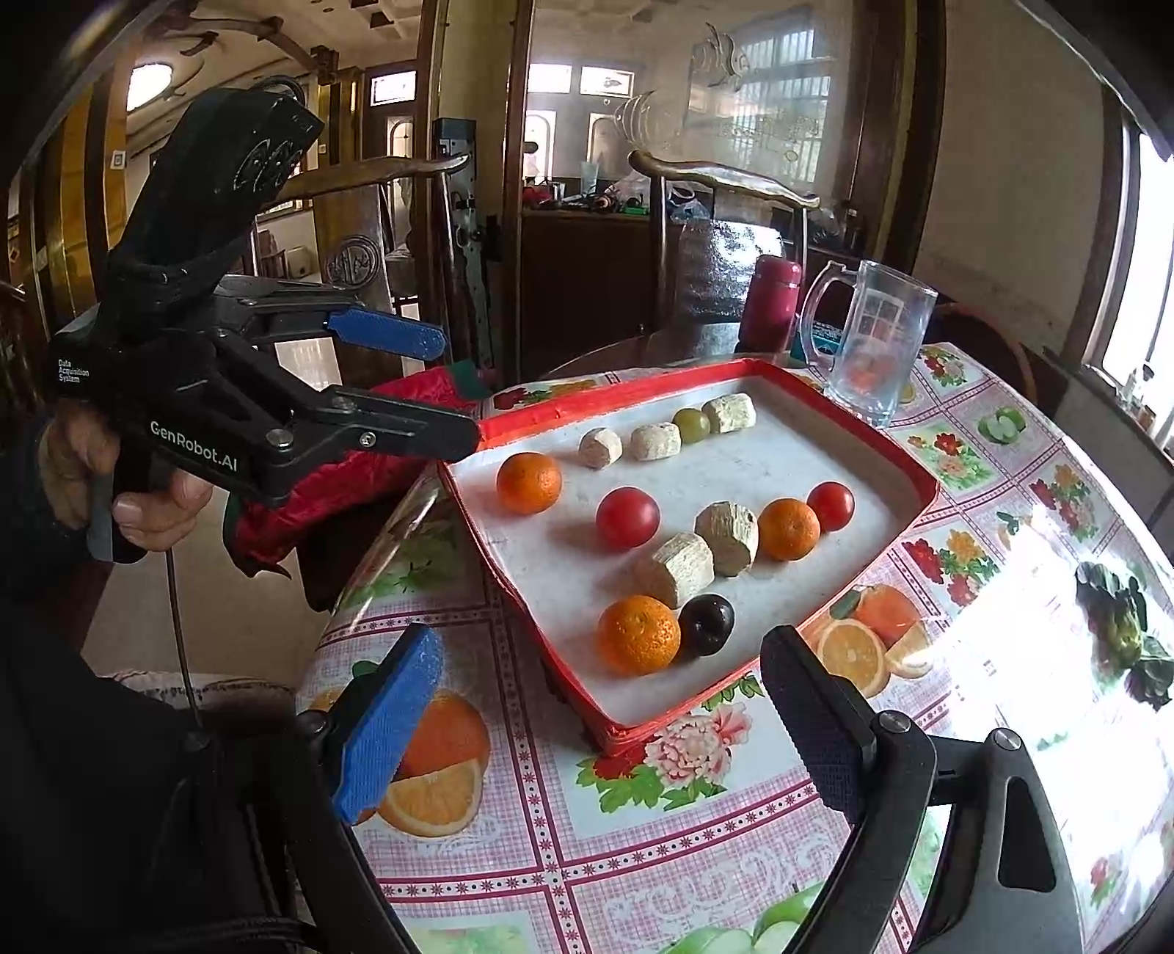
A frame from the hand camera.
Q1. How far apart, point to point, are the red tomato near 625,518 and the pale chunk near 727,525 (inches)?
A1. 2.0in

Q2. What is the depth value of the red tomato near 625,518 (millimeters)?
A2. 225mm

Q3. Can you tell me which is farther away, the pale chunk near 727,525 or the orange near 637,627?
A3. the pale chunk

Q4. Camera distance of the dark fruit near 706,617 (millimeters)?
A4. 184mm

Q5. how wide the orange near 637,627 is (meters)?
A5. 0.033m

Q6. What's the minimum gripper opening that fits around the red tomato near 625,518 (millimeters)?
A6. 32mm

